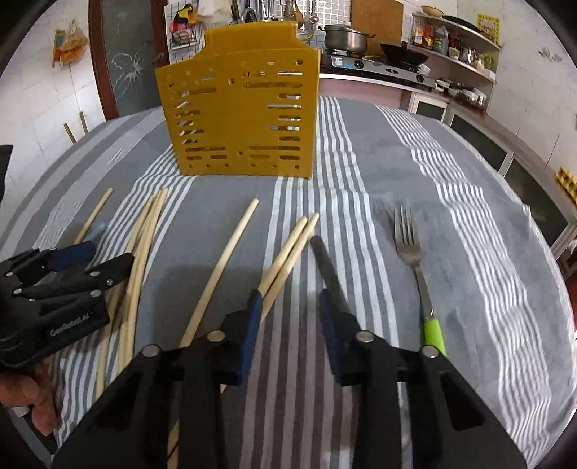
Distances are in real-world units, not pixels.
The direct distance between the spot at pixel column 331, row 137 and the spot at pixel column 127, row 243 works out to 27.7 cm.
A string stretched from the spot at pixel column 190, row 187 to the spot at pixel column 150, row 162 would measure 11.1 cm.
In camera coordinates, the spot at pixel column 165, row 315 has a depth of 12.5 cm.
